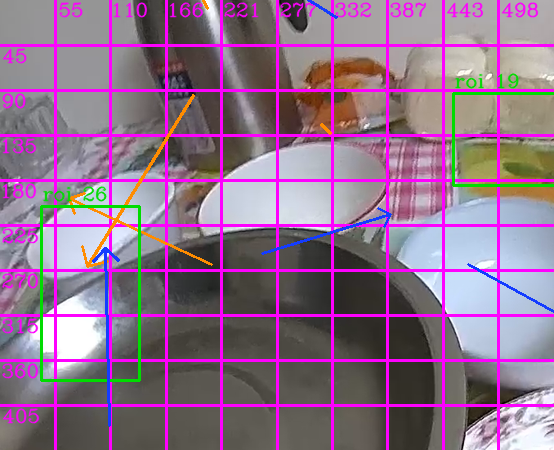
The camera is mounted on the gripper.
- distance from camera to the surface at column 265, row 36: 441 mm
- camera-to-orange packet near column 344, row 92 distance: 456 mm
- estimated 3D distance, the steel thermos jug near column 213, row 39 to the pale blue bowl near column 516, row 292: 321 mm
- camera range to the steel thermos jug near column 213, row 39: 419 mm
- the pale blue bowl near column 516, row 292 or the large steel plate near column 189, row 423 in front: the large steel plate
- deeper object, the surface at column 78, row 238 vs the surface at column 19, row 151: the surface at column 19, row 151
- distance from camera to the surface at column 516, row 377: 172 mm
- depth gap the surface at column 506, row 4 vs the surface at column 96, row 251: 118 mm
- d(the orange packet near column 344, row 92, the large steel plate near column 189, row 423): 350 mm
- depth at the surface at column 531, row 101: 375 mm
